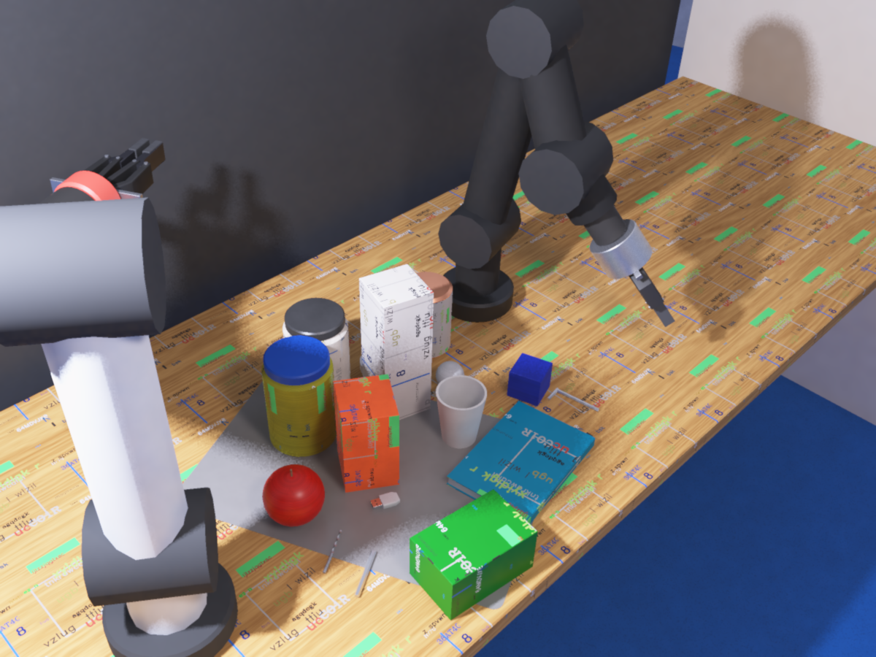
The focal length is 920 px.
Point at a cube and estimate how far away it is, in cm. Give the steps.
Pixel: (529, 379)
Edge pixels: (522, 400), (536, 358)
Span in pixels = √((536 - 522)² + (400 - 358)²) = 44 px
Actual span ≈ 6.2 cm
Distance from the camera = focal length × actual span / span in pixels = 920 × 6.2 / 44 = 129.6 cm
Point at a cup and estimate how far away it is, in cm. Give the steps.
Pixel: (458, 420)
Edge pixels: (461, 375), (461, 447)
Span in pixels = 447 - 375 = 72 px
Actual span ≈ 9.4 cm
Distance from the camera = focal length × actual span / span in pixels = 920 × 9.4 / 72 = 120.1 cm
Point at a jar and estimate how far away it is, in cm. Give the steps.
Pixel: (299, 396)
Edge pixels: (265, 398), (333, 394)
Span in pixels = √((333 - 265)² + (398 - 394)²) = 68 px
Actual span ≈ 8.4 cm
Distance from the camera = focal length × actual span / span in pixels = 920 × 8.4 / 68 = 113.6 cm
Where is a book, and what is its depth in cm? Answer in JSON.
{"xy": [523, 460], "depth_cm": 117.6}
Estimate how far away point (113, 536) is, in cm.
85.0
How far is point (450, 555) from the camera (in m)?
0.996
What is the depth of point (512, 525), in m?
1.030
